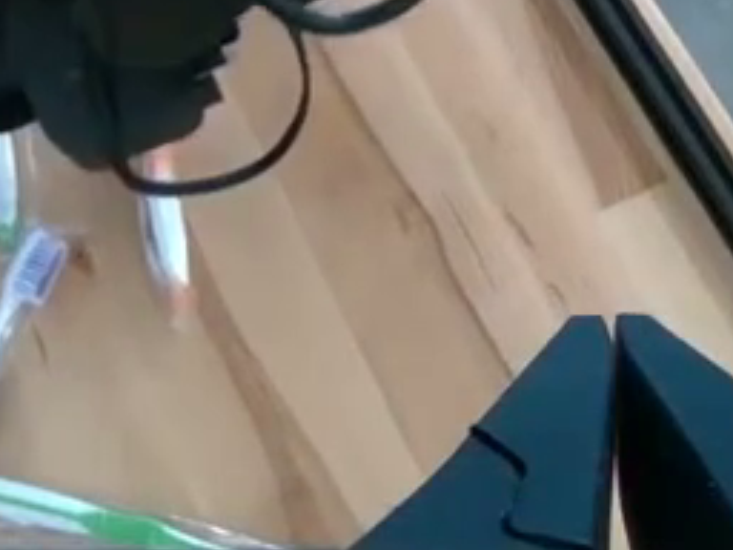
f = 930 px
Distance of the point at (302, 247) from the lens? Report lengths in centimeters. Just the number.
44.5
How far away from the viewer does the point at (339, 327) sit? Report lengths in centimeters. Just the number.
43.3
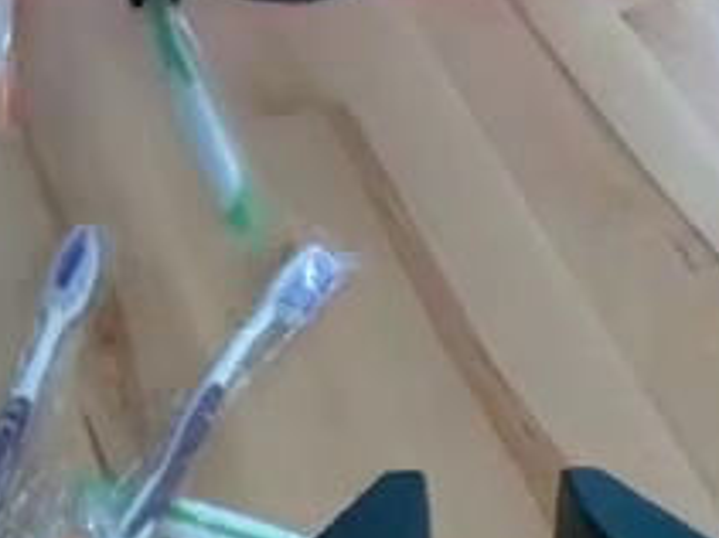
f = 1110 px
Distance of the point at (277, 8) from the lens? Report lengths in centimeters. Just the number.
46.8
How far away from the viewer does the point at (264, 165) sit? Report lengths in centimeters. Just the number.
41.6
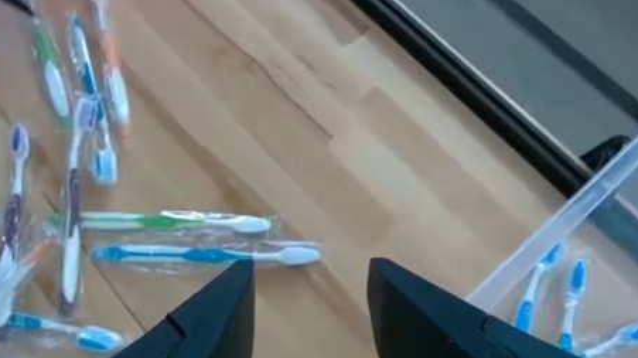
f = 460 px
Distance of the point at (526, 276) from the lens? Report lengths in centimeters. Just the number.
39.9
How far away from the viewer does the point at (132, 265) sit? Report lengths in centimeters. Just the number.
35.7
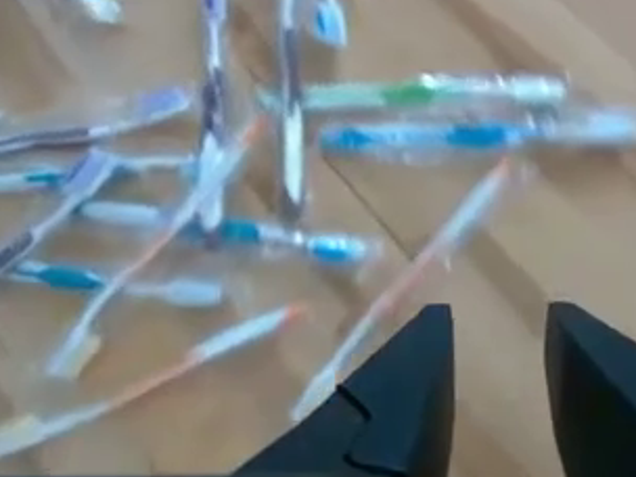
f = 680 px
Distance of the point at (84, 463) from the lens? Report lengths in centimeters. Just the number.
39.4
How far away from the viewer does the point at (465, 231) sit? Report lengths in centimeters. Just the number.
37.3
